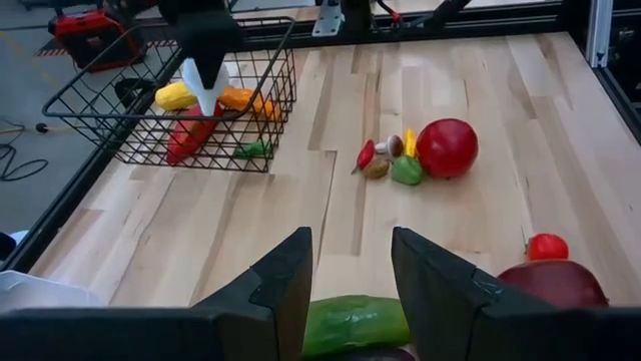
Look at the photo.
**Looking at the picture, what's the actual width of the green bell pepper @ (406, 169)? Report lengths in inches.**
about 1.4 inches

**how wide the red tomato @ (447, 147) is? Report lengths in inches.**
about 2.6 inches

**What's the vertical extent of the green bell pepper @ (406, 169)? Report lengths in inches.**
about 1.0 inches

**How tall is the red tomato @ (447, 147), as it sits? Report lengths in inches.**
about 2.2 inches

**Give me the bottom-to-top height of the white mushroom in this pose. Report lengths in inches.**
about 0.9 inches

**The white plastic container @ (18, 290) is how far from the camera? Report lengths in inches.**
about 12.9 inches

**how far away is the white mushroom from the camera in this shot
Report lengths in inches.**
about 16.2 inches

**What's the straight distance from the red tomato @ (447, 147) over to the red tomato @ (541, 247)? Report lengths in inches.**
about 5.3 inches

